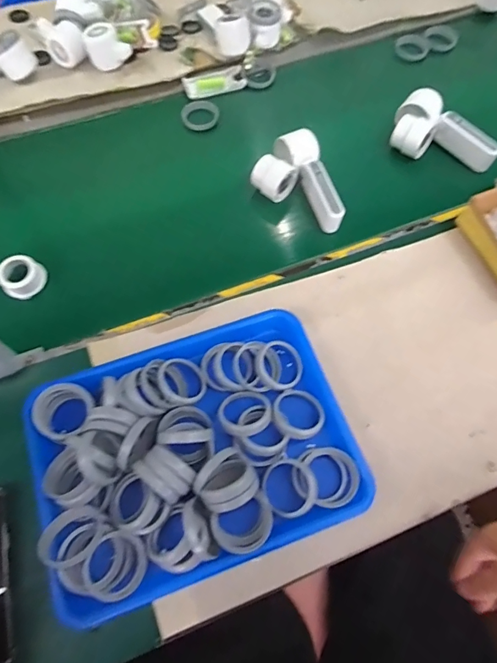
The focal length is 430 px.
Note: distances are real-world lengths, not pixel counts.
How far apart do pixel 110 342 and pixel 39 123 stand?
46.6 cm

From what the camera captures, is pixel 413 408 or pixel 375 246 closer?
pixel 413 408

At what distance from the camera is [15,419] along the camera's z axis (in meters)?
0.50

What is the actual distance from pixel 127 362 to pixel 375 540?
0.34m

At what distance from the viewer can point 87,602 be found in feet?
1.34

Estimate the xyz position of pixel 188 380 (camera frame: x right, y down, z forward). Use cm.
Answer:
(-7.2, 5.9, 51.4)

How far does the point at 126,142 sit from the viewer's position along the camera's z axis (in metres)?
0.69

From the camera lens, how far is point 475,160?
0.70 m

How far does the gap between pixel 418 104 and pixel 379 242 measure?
0.894 feet

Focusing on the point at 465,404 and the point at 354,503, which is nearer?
the point at 354,503

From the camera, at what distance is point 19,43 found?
0.73m

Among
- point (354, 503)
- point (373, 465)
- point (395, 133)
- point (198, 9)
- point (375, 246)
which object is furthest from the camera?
point (198, 9)

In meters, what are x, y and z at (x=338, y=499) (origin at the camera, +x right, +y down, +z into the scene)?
(0.096, 0.179, 0.454)

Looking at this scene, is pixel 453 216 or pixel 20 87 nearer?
pixel 453 216

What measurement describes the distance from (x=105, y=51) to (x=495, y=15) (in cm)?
82.0

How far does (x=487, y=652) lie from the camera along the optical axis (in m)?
0.46

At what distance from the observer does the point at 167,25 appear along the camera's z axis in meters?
0.85

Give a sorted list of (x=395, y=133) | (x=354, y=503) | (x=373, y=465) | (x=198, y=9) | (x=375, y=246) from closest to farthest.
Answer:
(x=354, y=503) < (x=373, y=465) < (x=375, y=246) < (x=395, y=133) < (x=198, y=9)

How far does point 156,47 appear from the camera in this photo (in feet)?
2.58

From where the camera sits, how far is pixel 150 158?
68.5 cm

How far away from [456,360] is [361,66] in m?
0.61

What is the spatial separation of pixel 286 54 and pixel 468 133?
0.38 metres

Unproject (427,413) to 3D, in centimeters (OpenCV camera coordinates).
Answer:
(21.7, 10.0, 51.7)
